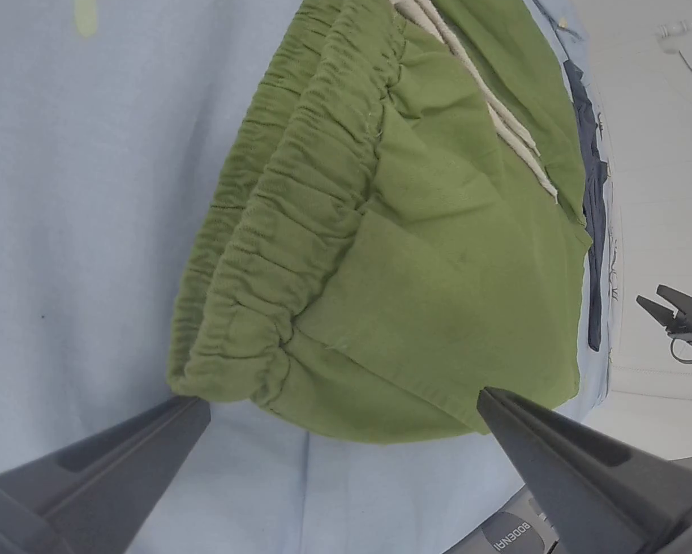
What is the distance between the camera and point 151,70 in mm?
69

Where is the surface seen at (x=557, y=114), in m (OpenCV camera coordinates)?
(0.187, -0.139, 0.200)

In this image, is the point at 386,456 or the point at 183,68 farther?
the point at 386,456

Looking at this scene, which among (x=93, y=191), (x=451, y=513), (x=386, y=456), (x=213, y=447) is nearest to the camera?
(x=93, y=191)

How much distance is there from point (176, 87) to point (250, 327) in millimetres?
79

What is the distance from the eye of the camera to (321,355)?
91mm

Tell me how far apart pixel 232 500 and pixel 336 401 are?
5.4cm

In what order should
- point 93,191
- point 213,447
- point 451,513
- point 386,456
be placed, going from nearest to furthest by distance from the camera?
point 93,191 < point 213,447 < point 386,456 < point 451,513

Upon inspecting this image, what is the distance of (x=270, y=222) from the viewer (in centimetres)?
7.2

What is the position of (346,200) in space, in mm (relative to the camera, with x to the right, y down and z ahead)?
(0, -22, 83)

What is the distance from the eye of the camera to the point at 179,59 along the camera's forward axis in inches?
2.89

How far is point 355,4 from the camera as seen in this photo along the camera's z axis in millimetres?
81

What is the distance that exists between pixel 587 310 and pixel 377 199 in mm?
581

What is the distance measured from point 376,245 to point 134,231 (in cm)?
7.1

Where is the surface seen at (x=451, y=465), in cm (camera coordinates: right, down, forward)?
(7.0, 12.8, 17.3)

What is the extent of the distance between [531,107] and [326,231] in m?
0.218

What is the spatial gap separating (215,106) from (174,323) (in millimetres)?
70

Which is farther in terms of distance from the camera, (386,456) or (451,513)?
(451,513)

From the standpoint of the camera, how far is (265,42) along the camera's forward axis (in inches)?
3.61

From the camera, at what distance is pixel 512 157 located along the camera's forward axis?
17.7 cm

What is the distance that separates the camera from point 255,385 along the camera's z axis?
0.077 meters

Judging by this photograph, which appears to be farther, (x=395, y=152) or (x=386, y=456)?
(x=386, y=456)

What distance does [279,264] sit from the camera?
75 mm
